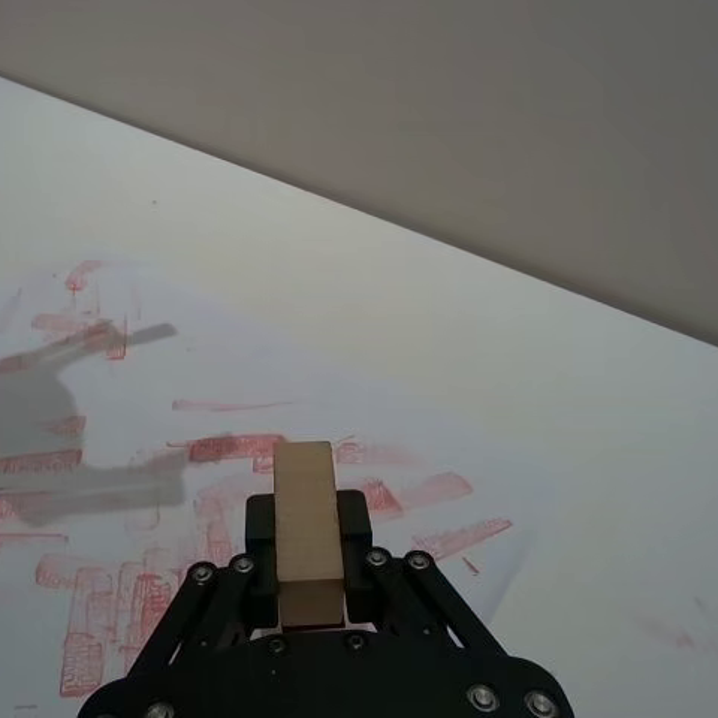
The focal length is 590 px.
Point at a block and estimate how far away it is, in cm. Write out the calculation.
Location: (310, 567)
Opposite edges: (275, 536), (339, 532)
Apparent size = √((339 − 275)² + (536 − 532)²) = 64 px
Actual size ≈ 1.7 cm
Distance from the camera = focal length × actual size ÷ apparent size = 590 × 1.7 ÷ 64 = 15.7 cm
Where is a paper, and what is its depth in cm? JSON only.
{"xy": [30, 467], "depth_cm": 23.0}
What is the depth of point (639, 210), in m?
0.322
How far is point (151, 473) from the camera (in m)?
0.232
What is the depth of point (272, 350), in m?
0.293
